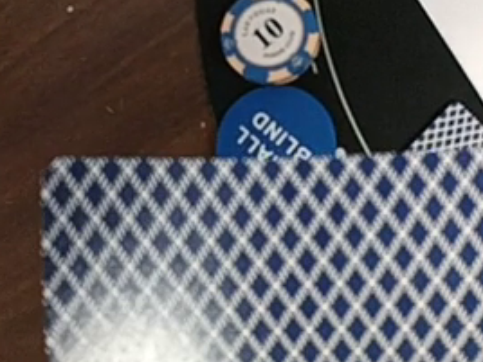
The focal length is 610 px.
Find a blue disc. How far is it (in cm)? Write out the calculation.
Pixel: (274, 123)
Edges: (220, 124), (332, 124)
Size in pixels = 332 - 220 = 112 px
Real size: about 4.5 cm
Depth = focal length * real size / size in pixels = 610 * 4.5 / 112 = 24.5 cm
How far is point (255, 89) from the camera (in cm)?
24.8
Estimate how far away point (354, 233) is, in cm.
7.3
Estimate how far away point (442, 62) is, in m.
0.238
